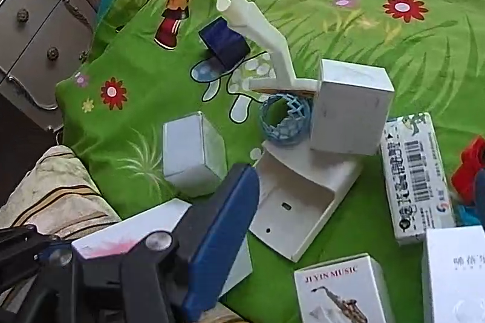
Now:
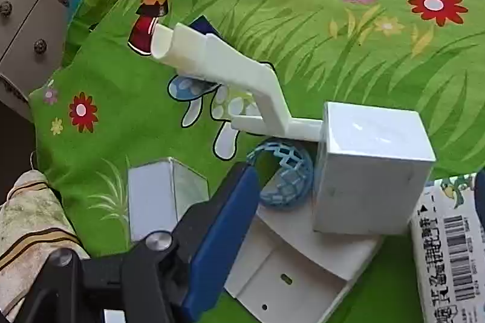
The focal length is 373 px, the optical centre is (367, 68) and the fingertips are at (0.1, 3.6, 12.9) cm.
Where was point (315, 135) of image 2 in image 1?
[312, 87]
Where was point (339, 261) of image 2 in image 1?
[328, 177]
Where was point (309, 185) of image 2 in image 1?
[308, 122]
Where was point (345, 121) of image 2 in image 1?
[335, 70]
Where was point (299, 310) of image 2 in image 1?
[295, 229]
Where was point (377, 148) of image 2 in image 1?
[356, 82]
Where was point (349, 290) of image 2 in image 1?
[338, 204]
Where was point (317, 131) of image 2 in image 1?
[314, 84]
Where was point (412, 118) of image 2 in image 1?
[382, 72]
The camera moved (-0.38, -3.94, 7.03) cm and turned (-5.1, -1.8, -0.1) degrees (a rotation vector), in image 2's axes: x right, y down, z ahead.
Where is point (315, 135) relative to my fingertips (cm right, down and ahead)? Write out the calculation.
Same point in image 1: (312, 87)
Lens distortion: small
Without the rotation = (312, 87) rotated by (5.1, 1.8, 0.1) degrees = (324, 54)
Disparity in y = 54 − 135 = -81 px
Pixels from centre = 54 − 68 = -14 px
Depth = (focal length × move down − pixels from centre × move ahead) / disparity = (373 × (-3.94) − (-14) × 7.03) / (-81) = (-1469.62 − (-98.42)) / (-81) = -1371.2 / (-81) = 16.9 cm
Right of the camera = (x − centre x) × depth / focal length = (315 − 367) × 16.9 / 373 = -2.4 cm
Down from the camera = (y − centre y) × depth / focal length = (135 − 68) × 16.9 / 373 = 3.0 cm
From the fingertips = (right, down, depth) − fingertips = (-2.4, 3.0, 16.9) − (0.1, 3.6, 12.9) = (-2.5, -0.6, 4.0) cm
Between the fingers? no
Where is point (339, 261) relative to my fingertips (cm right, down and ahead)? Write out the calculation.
Same point in image 1: (328, 177)
Lens distortion: too large to triangulate
Depth ≈ 14.6 cm
Right of the camera ≈ -1.2 cm
Down from the camera ≈ 8.4 cm
From the fingertips = (right, down, depth) − fingertips = (-1.2, 8.4, 14.6) − (0.1, 3.6, 12.9) = (-1.3, 4.8, 1.7) cm
Between the fingers? no
